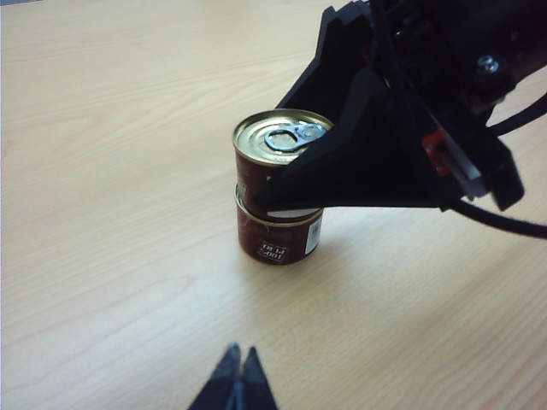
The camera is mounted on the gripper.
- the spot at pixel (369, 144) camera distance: 6 in
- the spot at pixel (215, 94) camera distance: 16 in
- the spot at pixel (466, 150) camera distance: 5 in
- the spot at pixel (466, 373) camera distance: 8 in
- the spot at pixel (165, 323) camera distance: 8 in
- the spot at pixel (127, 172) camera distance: 12 in
